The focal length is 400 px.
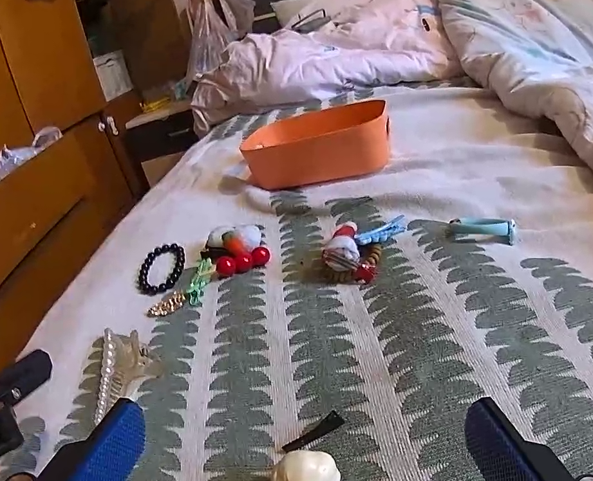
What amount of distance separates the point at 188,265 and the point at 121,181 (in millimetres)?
1450

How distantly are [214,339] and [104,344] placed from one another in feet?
0.333

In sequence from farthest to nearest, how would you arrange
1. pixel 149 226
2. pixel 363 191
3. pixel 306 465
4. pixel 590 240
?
pixel 149 226
pixel 363 191
pixel 590 240
pixel 306 465

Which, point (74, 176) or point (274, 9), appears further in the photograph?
point (274, 9)

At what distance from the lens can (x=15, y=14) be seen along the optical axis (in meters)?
0.982

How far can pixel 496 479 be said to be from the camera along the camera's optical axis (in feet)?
0.250

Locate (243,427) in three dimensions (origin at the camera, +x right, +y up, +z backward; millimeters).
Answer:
(-35, -119, -234)

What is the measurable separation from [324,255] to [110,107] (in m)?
1.647

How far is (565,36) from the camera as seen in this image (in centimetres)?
83.9

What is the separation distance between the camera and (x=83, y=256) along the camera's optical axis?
3.964 ft

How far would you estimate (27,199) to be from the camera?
3.038 ft

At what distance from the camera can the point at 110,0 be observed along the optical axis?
1522 millimetres

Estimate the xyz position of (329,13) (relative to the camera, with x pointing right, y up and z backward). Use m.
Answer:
(0.103, 0.758, -1.165)

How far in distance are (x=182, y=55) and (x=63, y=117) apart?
65.3cm

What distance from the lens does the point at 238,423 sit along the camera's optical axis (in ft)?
0.776

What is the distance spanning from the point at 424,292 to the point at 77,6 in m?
1.829

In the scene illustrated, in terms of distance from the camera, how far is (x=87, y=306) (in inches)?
15.22

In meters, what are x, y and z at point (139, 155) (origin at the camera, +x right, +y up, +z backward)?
(-0.703, 0.398, -1.677)

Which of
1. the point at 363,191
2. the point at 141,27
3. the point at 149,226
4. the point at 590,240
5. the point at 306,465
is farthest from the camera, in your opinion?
the point at 141,27

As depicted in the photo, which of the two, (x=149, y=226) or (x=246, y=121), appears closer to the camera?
(x=149, y=226)

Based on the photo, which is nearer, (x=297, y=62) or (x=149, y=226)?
(x=149, y=226)

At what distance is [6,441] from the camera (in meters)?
0.111

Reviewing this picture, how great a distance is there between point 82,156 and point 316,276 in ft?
3.739
